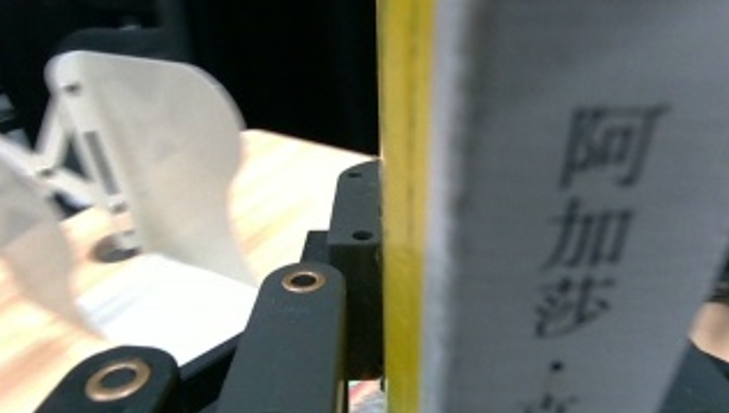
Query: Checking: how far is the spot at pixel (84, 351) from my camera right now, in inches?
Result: That's 13.6 in.
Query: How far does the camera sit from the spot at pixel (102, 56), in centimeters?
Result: 33.6 cm from the camera.
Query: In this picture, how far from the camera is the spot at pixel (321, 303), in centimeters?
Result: It's about 7.2 cm away.
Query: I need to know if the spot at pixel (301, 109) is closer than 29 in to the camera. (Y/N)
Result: N.
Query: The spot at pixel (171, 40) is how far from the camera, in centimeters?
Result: I'd estimate 141.3 cm.
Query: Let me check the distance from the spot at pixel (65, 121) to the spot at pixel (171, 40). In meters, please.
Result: Best guess: 1.176 m.
